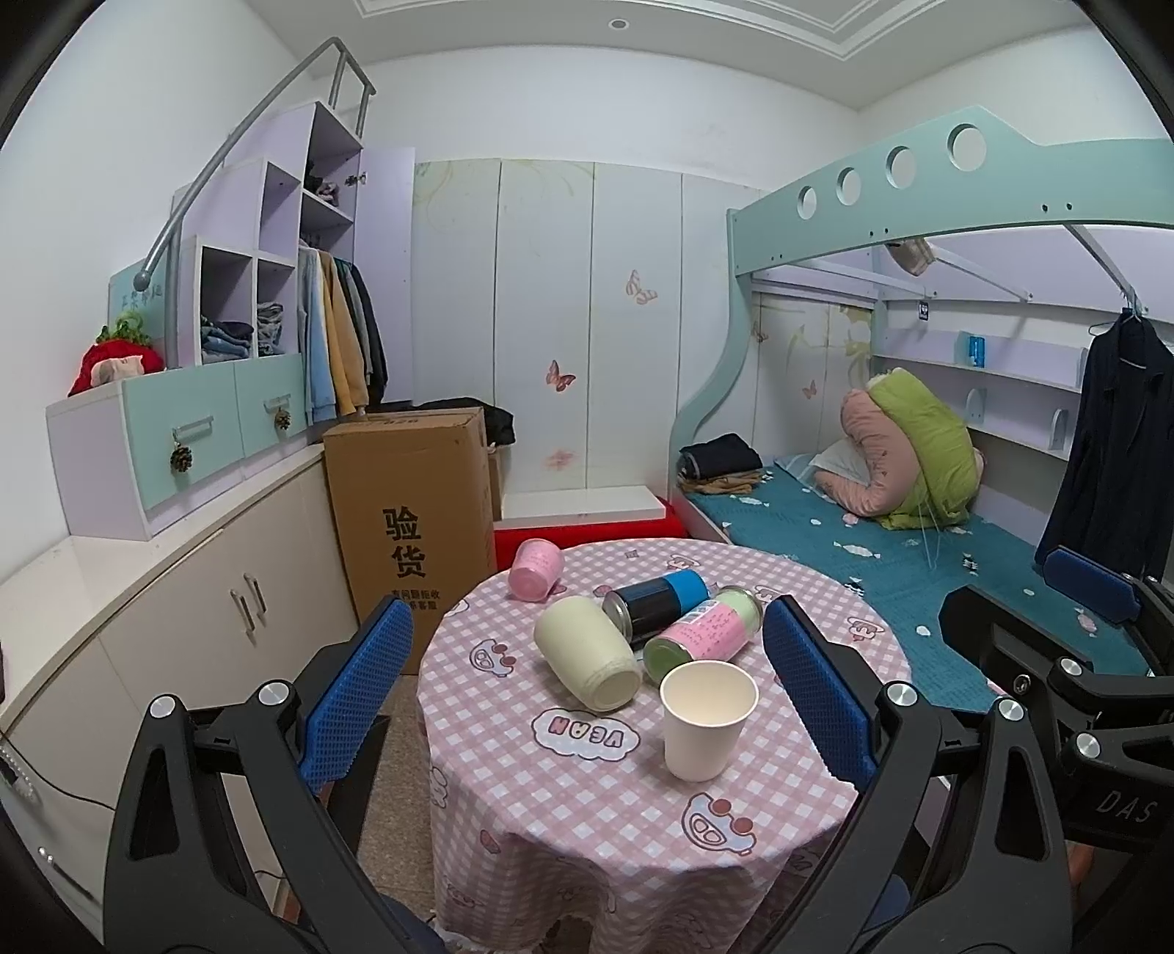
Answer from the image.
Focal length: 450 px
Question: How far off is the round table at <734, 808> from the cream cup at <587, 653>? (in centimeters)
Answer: Estimated: 18.9 centimeters.

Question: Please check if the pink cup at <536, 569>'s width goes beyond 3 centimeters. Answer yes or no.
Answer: Yes.

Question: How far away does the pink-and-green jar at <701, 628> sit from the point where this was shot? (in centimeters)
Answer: Depth: 40.5 centimeters.

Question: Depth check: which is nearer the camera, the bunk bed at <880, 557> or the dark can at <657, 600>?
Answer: The nearer one is the dark can.

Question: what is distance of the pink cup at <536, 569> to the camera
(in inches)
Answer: I'd say 22.2 inches.

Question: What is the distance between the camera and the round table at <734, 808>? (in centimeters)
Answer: I'd say 26.3 centimeters.

